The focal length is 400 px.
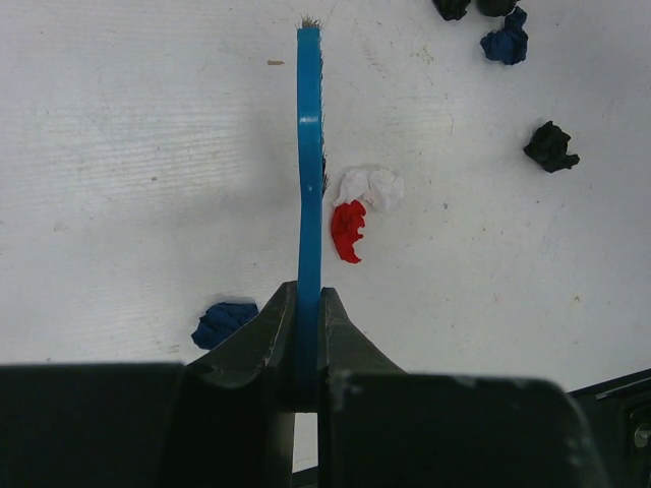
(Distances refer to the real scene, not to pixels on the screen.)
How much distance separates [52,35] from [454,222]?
1.088 feet

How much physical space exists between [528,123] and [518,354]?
226 millimetres

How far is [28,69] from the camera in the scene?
0.256m

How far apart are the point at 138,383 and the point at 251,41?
30.5cm

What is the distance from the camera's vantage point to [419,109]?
334 mm

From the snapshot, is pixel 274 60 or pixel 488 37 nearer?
pixel 274 60

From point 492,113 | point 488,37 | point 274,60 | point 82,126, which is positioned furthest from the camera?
point 492,113

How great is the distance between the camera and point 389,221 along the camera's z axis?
342 mm

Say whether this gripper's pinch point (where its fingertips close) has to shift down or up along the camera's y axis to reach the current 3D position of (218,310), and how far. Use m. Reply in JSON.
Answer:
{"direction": "down", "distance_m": 0.030}

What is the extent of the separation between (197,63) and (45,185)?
0.134 metres

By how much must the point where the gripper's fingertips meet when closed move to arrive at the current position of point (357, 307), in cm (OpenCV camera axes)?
(3.5, 3.4, 19.7)

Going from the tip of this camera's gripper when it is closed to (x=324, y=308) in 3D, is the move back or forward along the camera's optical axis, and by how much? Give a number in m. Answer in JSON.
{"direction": "back", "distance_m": 0.032}

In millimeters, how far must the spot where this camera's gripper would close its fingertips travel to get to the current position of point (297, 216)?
177

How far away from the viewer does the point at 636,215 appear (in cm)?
41.8

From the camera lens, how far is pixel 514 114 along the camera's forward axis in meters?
0.359

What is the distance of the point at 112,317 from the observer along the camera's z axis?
29.4 centimetres

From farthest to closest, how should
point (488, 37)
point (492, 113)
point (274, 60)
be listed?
point (492, 113) → point (488, 37) → point (274, 60)

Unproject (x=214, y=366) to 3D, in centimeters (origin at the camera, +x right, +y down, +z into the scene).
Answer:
(-2.1, 2.2, 7.6)

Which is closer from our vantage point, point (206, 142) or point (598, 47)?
point (206, 142)

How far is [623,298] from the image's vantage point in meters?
0.432

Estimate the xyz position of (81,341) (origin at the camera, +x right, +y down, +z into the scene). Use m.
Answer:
(-0.177, 0.068, 0.291)

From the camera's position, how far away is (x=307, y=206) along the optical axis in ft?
0.492

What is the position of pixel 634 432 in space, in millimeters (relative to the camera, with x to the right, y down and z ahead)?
(364, 215, 463)

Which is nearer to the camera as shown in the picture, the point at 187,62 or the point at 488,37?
the point at 187,62

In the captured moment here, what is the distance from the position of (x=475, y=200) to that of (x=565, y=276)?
5.39 inches

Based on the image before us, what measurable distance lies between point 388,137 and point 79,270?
256mm

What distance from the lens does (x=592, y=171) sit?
39.3 cm
